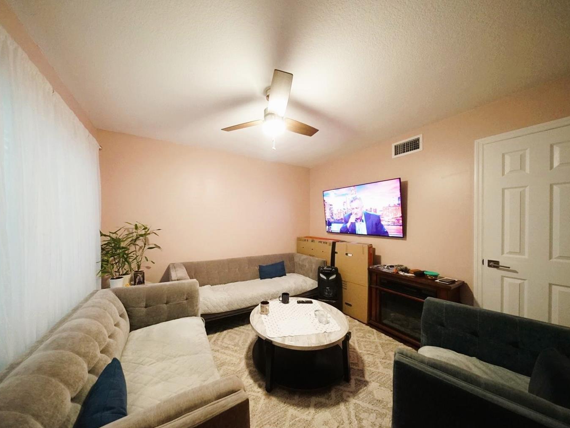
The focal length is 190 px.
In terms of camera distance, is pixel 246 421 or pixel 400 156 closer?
pixel 246 421

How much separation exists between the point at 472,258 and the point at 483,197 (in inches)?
25.3

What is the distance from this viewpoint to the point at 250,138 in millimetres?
2702

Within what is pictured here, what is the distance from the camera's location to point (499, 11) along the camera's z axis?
1.21 metres

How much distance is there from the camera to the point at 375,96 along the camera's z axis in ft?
6.22

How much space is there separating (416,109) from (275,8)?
5.80ft

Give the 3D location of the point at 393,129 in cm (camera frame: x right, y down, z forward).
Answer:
(132, -106, 260)

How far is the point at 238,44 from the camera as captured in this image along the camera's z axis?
1.26 metres

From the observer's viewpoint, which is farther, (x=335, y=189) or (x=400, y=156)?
(x=335, y=189)

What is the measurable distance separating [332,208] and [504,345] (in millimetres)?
2425

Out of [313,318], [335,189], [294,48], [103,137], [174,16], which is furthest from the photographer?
[335,189]

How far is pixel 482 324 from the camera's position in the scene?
4.87ft

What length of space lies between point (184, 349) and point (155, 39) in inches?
83.9

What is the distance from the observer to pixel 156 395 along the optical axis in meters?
0.99

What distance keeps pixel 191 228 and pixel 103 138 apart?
160 cm

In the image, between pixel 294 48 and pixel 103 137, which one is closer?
pixel 294 48

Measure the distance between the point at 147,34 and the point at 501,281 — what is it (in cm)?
351

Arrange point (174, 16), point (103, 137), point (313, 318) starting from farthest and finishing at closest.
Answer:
1. point (103, 137)
2. point (313, 318)
3. point (174, 16)

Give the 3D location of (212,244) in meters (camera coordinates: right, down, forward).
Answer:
(-1.23, 0.52, 3.07)

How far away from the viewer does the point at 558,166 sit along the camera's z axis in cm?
180

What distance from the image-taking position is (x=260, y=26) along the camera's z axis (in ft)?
3.80

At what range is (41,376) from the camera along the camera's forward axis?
672 millimetres

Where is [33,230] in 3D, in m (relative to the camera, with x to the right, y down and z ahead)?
(-1.43, 0.09, 0.96)
